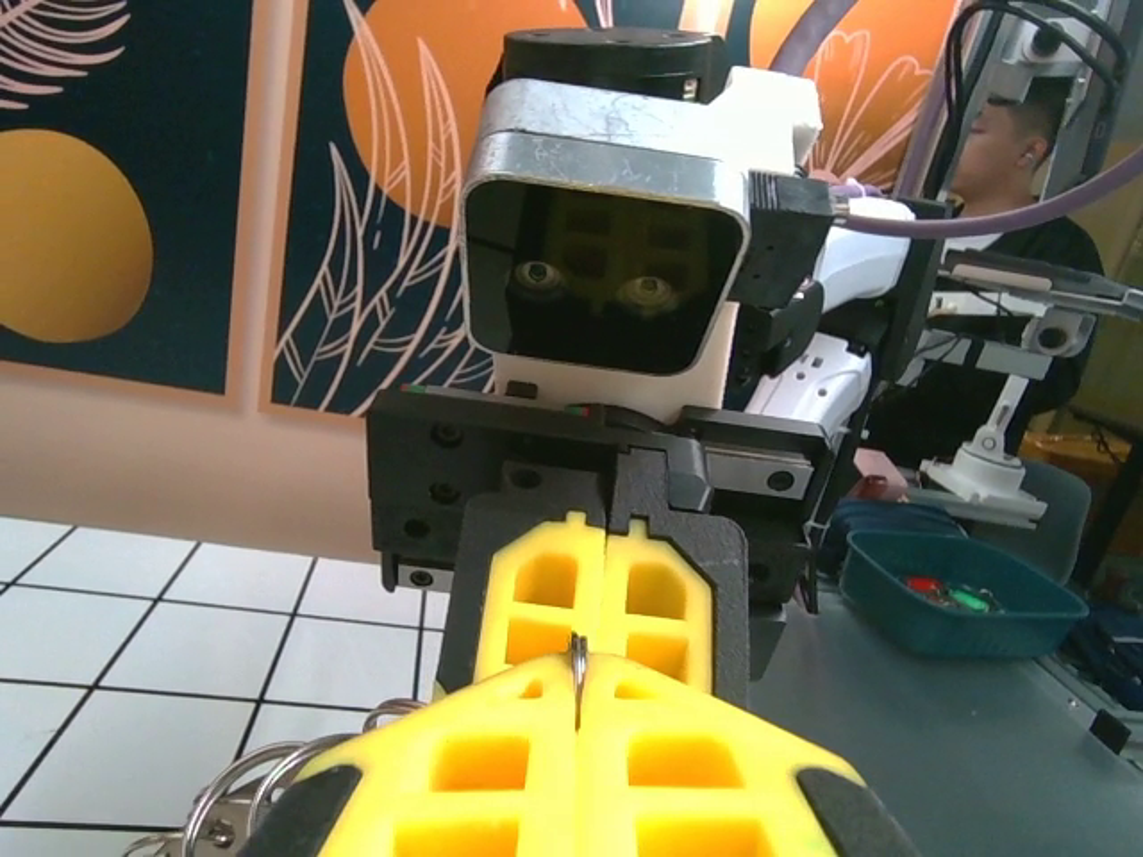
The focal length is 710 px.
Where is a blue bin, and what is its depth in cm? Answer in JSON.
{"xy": [1042, 611], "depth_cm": 77.3}
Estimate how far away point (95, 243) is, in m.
0.609
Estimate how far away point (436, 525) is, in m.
0.159
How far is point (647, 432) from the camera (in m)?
0.151
